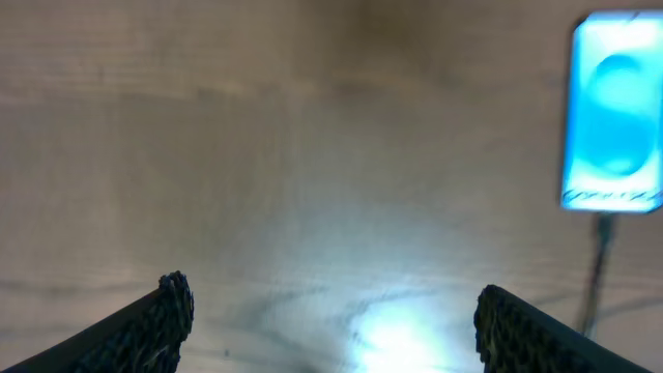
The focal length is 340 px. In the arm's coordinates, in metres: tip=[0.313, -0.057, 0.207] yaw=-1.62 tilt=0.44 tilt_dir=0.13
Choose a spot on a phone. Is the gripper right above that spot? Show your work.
Phone: pixel (613, 162)
Where the gripper would land: (351, 218)
Offset right in the picture ≈ 0.216 m
Offset up in the picture ≈ 0.054 m
Picture right, in the arm's axes = (cos(yaw), sin(yaw)) = (cos(-1.62), sin(-1.62)) = (-0.049, -0.999)
Picture up, in the arm's axes = (-sin(yaw), cos(yaw)) = (0.999, -0.049)
Move = offset right × picture right + offset up × picture up = 0.216 × (-0.049, -0.999) + 0.054 × (0.999, -0.049) = (0.043, -0.218) m
Target = tip + move = (0.313, -0.057) + (0.043, -0.218) = (0.356, -0.275) m
Distance to move = √(0.043² + (-0.218)²) = 0.222 m
Lined up (within 0.02 m)? 0.222 ≥ 0.02, so no
